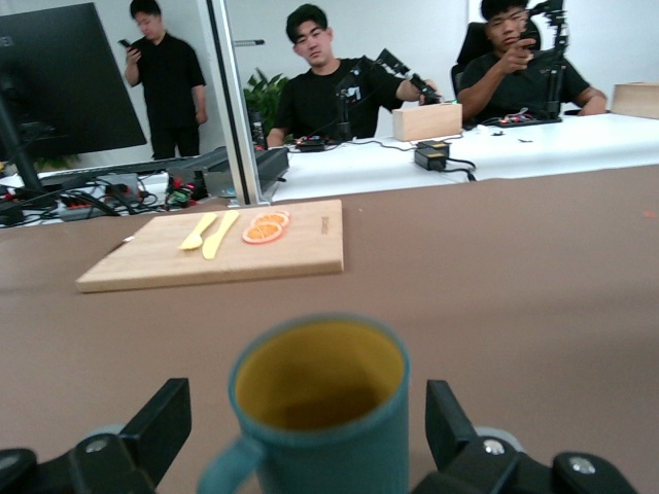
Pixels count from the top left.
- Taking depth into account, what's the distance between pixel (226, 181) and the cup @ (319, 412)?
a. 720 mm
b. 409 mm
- a. 720 mm
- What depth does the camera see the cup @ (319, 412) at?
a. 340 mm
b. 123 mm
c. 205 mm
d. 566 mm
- c. 205 mm
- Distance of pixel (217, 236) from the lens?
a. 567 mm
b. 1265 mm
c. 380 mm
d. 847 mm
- a. 567 mm
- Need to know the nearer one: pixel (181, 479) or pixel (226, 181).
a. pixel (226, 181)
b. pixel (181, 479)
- b. pixel (181, 479)
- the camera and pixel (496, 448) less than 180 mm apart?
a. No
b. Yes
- b. Yes
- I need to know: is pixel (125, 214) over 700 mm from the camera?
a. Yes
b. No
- a. Yes
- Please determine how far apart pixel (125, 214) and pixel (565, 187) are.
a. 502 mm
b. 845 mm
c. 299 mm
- b. 845 mm
